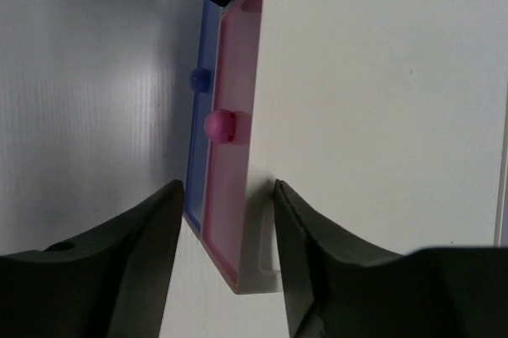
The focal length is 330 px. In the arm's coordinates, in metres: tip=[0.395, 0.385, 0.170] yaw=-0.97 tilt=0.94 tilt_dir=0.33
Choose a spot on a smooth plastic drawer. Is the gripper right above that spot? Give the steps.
Smooth plastic drawer: at (229, 213)
Going straight down, the gripper lands at: (225, 186)
Error right in the picture ~ 0.004 m
Error up in the picture ~ -0.014 m
Picture right, in the arm's axes = (cos(yaw), sin(yaw)) = (cos(-0.97), sin(-0.97)) = (0.565, -0.825)
Picture up, in the arm's axes = (-sin(yaw), cos(yaw)) = (0.825, 0.565)
Move = error right * picture right + error up * picture up = 0.004 * (0.565, -0.825) + (-0.014) * (0.825, 0.565) = (-0.009, -0.011) m
New position = tip + move = (0.395, 0.385) + (-0.009, -0.011) = (0.386, 0.374) m
Distance to move = sqrt((-0.009)**2 + (-0.011)**2) = 0.014 m
Lined up (within 0.02 m)? 0.014 < 0.02, so yes
